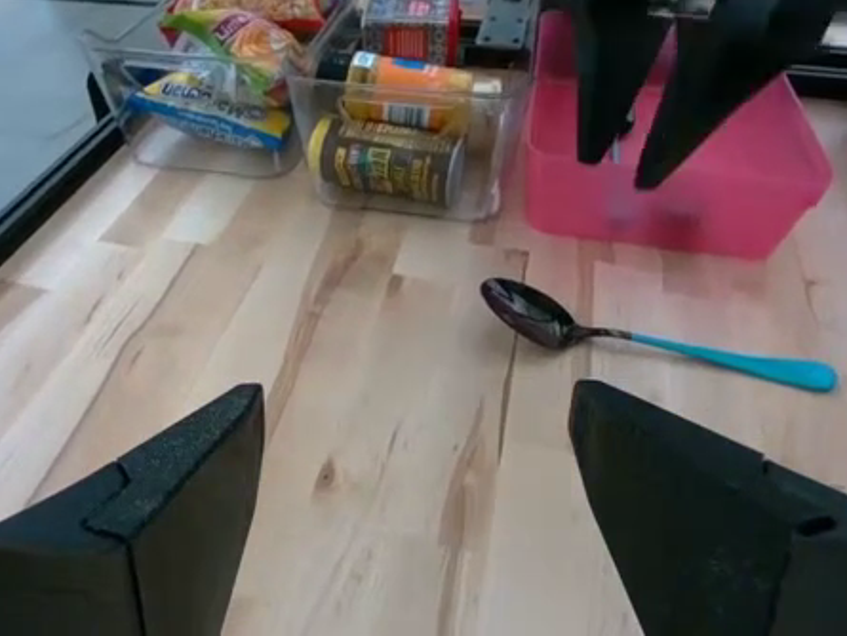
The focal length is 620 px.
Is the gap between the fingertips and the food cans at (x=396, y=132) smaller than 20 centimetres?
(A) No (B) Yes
(A)
